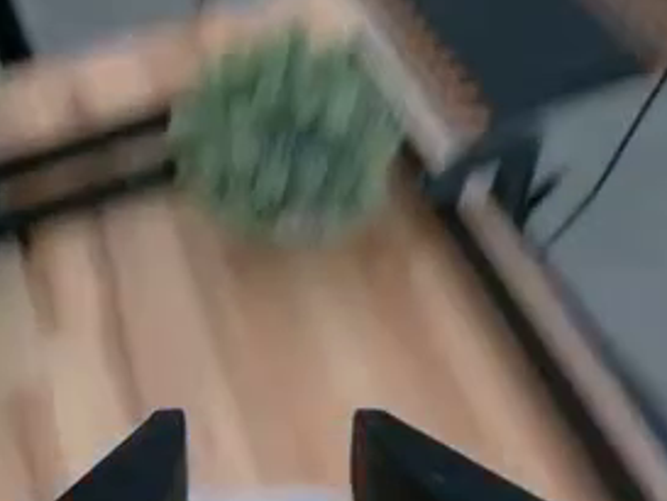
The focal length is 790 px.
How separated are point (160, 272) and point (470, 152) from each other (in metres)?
0.235

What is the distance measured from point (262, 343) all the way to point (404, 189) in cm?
16.7

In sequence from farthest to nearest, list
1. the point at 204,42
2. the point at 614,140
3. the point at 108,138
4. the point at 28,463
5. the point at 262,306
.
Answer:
the point at 614,140 > the point at 204,42 > the point at 108,138 > the point at 262,306 > the point at 28,463

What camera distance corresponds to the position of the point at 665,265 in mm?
1603

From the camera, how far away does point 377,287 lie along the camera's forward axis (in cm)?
56.6

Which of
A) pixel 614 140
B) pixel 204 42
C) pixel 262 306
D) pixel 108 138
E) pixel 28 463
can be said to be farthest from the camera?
pixel 614 140

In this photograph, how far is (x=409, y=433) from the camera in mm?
99

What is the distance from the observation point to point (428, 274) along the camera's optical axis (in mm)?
574

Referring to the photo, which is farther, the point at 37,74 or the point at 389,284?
the point at 37,74

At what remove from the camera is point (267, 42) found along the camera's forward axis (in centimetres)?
51.8

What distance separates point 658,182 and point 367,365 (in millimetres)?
1359

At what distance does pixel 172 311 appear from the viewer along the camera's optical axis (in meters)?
0.553

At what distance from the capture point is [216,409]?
50.9 centimetres

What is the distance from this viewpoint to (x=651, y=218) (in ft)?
5.479

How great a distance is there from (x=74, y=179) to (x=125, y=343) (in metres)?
0.151

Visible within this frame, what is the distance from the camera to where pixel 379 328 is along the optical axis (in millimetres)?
547

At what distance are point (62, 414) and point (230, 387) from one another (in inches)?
4.47

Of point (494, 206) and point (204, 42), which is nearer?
point (494, 206)

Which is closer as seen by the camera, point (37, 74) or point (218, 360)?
point (218, 360)

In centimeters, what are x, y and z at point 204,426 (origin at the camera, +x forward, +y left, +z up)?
(50.2, 8.3, -11.3)

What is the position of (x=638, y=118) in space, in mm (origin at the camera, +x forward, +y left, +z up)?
(1776, -610, 265)

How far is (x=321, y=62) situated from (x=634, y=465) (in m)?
0.299

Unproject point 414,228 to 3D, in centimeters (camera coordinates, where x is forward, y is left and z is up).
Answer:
(59.7, -5.5, 1.5)
